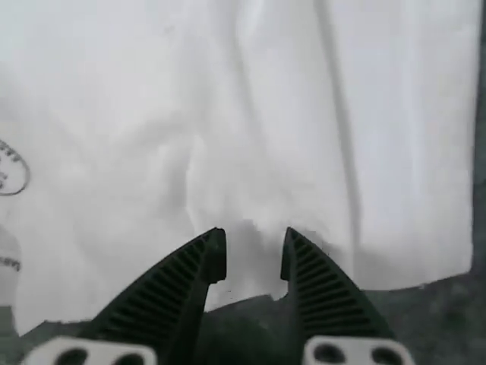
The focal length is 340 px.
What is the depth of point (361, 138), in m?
0.12
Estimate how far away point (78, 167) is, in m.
0.14
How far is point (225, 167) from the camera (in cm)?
12.8
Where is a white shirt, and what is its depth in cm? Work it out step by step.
Location: (228, 114)
Opposite edges: (28, 167), (471, 167)
Apparent span = 471 - 28 = 443 px
Real span: about 16.8 cm
Depth = focal length * real span / apparent span = 340 * 16.8 / 443 = 12.9 cm
